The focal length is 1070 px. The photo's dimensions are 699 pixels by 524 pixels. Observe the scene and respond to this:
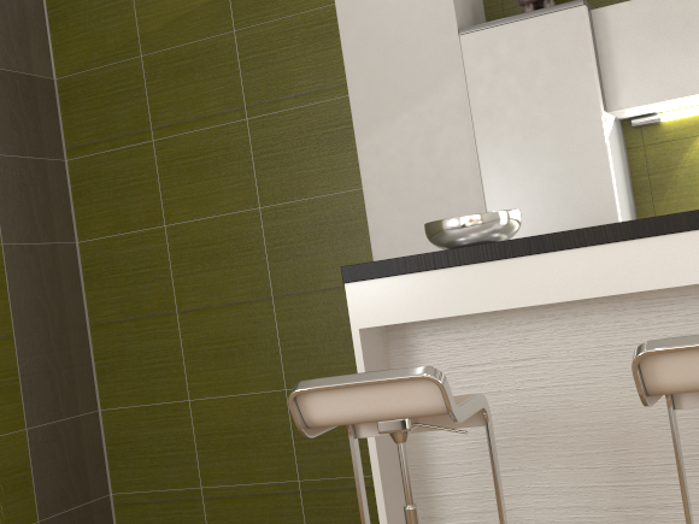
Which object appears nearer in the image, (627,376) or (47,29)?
(627,376)

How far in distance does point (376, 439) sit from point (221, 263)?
6.38 feet

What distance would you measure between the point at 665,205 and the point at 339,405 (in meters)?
2.52

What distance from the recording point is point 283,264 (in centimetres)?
485

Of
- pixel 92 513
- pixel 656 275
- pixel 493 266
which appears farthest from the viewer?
pixel 92 513

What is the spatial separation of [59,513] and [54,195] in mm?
1509

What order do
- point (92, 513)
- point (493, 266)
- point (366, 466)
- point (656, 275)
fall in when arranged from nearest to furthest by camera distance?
point (656, 275), point (493, 266), point (366, 466), point (92, 513)

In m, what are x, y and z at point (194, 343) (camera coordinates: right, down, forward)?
(-0.73, 0.39, 5.06)

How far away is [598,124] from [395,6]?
3.36 feet

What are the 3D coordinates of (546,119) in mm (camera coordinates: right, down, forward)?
(804, -581, 4349)

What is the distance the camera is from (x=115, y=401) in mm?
5259

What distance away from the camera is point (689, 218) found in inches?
112

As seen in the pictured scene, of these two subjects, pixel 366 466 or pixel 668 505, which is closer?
pixel 668 505

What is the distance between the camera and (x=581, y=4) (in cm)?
427

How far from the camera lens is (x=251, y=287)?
4.93 m

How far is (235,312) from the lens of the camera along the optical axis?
196 inches

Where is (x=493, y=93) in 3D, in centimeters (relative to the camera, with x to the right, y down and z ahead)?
(60, -70, 444)

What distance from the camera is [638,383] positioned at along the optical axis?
2.30 metres

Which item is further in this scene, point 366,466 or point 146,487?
point 146,487

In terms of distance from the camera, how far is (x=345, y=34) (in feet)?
15.4

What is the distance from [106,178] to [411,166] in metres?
1.59

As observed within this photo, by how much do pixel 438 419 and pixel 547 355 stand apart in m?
0.50

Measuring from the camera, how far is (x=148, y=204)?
5.14 metres
